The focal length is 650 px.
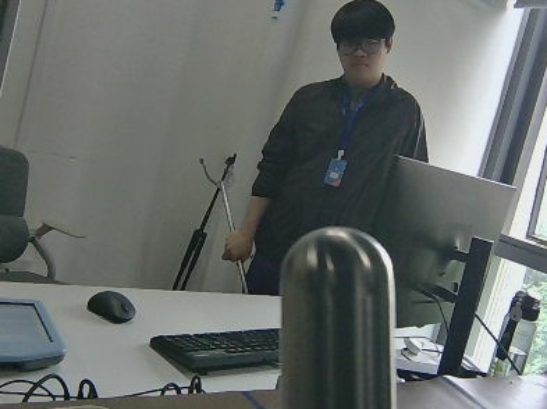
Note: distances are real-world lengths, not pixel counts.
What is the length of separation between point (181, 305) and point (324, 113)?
3.024ft

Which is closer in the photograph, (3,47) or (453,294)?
(3,47)

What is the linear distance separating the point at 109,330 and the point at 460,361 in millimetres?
672

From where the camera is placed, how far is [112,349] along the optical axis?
3.709 feet

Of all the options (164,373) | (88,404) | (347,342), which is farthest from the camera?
(164,373)

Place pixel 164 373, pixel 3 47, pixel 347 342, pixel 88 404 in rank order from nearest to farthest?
pixel 347 342
pixel 3 47
pixel 88 404
pixel 164 373

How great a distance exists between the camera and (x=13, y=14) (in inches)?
22.80

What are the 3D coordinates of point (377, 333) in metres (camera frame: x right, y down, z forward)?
(0.019, 0.024, 0.119)

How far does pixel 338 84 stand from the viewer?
2184mm

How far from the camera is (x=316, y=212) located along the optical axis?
2.070m

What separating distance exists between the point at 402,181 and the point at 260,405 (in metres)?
0.472

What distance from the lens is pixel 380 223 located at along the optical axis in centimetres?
109.3

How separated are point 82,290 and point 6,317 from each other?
330 mm

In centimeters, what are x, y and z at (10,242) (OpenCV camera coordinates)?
(-95.8, 13.9, 239.0)

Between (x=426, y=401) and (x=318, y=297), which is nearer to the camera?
(x=318, y=297)

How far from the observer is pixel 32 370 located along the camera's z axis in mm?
981

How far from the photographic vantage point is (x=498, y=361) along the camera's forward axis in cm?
132.9

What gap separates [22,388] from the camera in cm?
92.9

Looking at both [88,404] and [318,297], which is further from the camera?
[88,404]

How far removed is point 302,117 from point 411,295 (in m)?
1.053

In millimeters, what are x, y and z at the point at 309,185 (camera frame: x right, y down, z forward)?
(117, -61, 2090)

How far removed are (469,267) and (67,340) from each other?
0.752m

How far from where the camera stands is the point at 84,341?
3.723 ft
